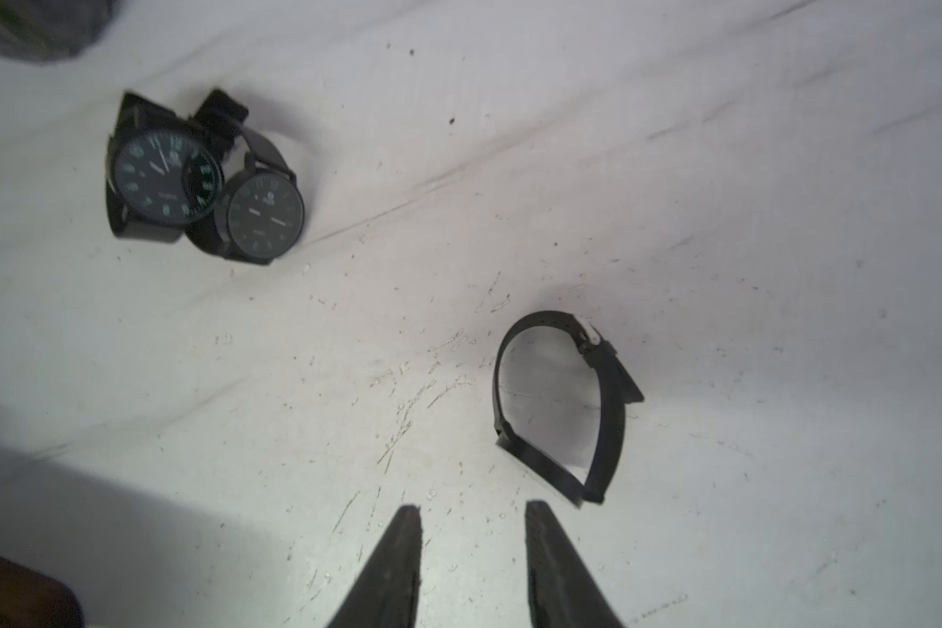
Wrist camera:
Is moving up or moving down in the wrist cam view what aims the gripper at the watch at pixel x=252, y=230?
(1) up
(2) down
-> (1) up
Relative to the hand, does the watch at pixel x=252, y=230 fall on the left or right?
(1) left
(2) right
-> (1) left
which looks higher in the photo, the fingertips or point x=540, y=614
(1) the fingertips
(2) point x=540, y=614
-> (1) the fingertips
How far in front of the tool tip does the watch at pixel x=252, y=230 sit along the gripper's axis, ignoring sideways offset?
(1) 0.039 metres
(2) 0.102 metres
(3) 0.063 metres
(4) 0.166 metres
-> (2) 0.102 metres
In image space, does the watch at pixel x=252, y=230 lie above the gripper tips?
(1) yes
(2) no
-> (1) yes
